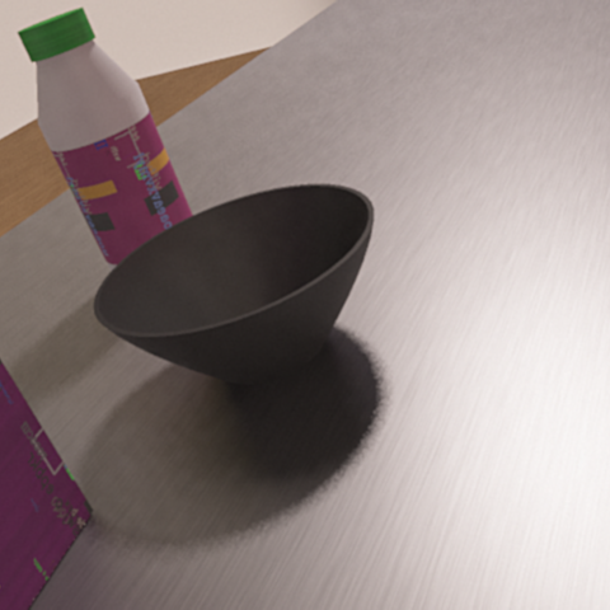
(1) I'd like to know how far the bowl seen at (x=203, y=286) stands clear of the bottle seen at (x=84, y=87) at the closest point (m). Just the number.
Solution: 0.05
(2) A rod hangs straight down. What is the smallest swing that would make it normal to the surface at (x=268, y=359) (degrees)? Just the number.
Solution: 52
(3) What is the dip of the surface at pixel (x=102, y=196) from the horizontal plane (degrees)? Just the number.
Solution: 90
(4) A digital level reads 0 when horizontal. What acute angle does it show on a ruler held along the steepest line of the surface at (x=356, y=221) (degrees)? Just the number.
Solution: 60
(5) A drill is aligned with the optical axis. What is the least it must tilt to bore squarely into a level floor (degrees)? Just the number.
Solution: 62
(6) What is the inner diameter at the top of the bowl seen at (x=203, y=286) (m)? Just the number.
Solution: 0.10
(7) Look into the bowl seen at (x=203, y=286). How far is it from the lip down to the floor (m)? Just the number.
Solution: 0.04
